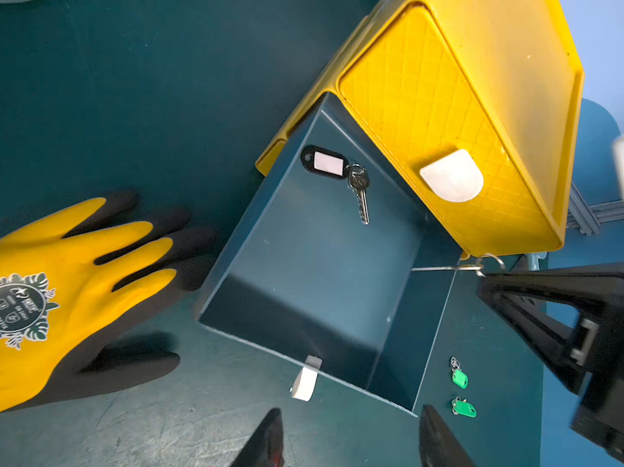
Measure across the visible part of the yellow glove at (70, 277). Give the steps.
Actual size: about 12.0 cm
Edge pixels: (57, 213), (94, 394)
Size in the image = sqrt((94 - 57)^2 + (394 - 213)^2) = 185 px
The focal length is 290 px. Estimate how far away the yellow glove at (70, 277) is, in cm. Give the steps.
Depth = focal length * actual size / size in the image = 290 * 12.0 / 185 = 18.8 cm
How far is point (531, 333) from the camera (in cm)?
16.6
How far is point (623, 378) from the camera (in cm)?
12.1
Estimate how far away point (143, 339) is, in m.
0.231
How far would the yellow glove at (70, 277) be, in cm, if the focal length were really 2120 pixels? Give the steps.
Depth = focal length * actual size / size in the image = 2120 * 12.0 / 185 = 137.5 cm
